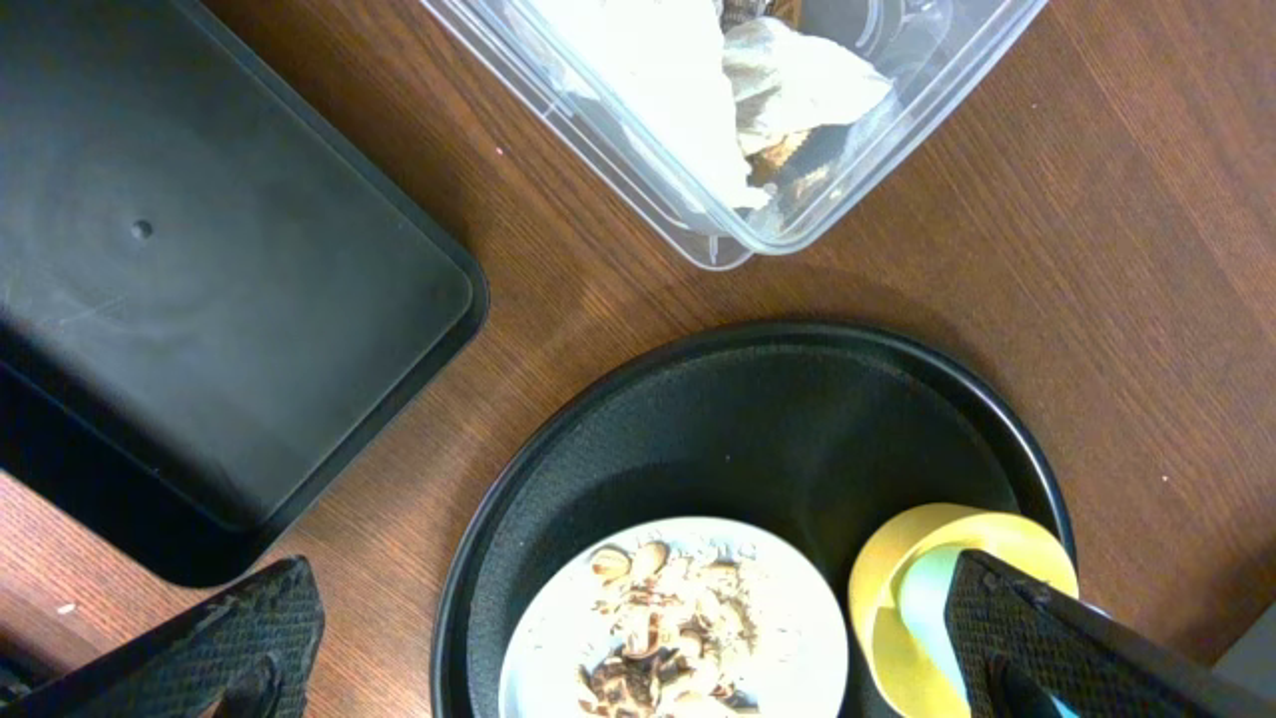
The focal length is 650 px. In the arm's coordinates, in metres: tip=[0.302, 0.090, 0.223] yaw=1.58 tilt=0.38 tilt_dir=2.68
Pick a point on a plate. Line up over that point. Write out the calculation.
Plate: pixel (794, 681)
Going straight down, the gripper lands at: (556, 373)
Error right in the image ≈ 0.132 m
Error up in the image ≈ -0.177 m
Image right, in the arm's axes = (cos(yaw), sin(yaw)) = (cos(1.58), sin(1.58)) = (-0.009, 1.000)
Image up, in the arm's axes = (-sin(yaw), cos(yaw)) = (-1.000, -0.009)
Move = error right * image right + error up * image up = 0.132 * (-0.009, 1.000) + (-0.177) * (-1.000, -0.009) = (0.176, 0.134) m
Target = tip + move = (0.302, 0.090) + (0.176, 0.134) = (0.478, 0.224) m
Length of the move = sqrt(0.176^2 + 0.134^2) = 0.221 m
Lined up to begin with (within 0.02 m)? 0.221 >= 0.02, so no
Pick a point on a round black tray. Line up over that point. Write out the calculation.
Round black tray: pixel (800, 427)
Going straight down, the gripper lands at: (556, 373)
Error right in the image ≈ 0.130 m
Error up in the image ≈ -0.031 m
Image right, in the arm's axes = (cos(yaw), sin(yaw)) = (cos(1.58), sin(1.58)) = (-0.009, 1.000)
Image up, in the arm's axes = (-sin(yaw), cos(yaw)) = (-1.000, -0.009)
Move = error right * image right + error up * image up = 0.130 * (-0.009, 1.000) + (-0.031) * (-1.000, -0.009) = (0.030, 0.130) m
Target = tip + move = (0.302, 0.090) + (0.030, 0.130) = (0.332, 0.220) m
Length of the move = sqrt(0.030^2 + 0.130^2) = 0.133 m
Lined up to begin with (within 0.02 m)? 0.133 >= 0.02, so no
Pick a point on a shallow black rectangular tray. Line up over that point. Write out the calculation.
Shallow black rectangular tray: pixel (242, 296)
Going straight down, the gripper lands at: (556, 373)
Error right in the image ≈ -0.142 m
Error up in the image ≈ 0.038 m
Image right, in the arm's axes = (cos(yaw), sin(yaw)) = (cos(1.58), sin(1.58)) = (-0.009, 1.000)
Image up, in the arm's axes = (-sin(yaw), cos(yaw)) = (-1.000, -0.009)
Move = error right * image right + error up * image up = -0.142 * (-0.009, 1.000) + 0.038 * (-1.000, -0.009) = (-0.037, -0.142) m
Target = tip + move = (0.302, 0.090) + (-0.037, -0.142) = (0.265, -0.052) m
Length of the move = sqrt((-0.037)^2 + (-0.142)^2) = 0.147 m
Lined up to begin with (within 0.02 m)? 0.147 >= 0.02, so no
